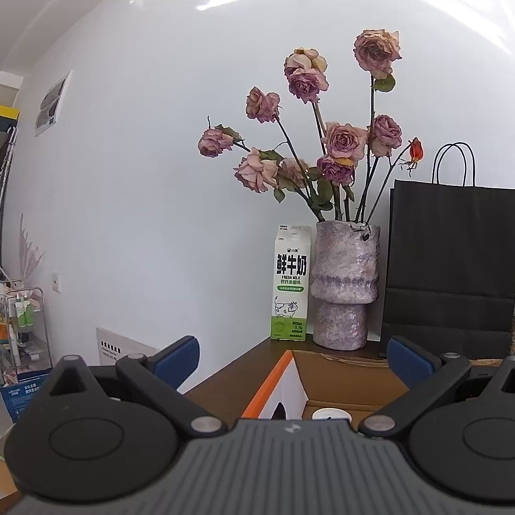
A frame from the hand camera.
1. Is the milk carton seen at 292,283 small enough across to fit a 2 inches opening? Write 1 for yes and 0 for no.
0
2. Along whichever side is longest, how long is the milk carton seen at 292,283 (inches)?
9.1 inches
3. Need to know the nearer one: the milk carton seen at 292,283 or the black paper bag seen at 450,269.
the black paper bag
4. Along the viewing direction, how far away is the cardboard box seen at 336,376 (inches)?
12.7 inches
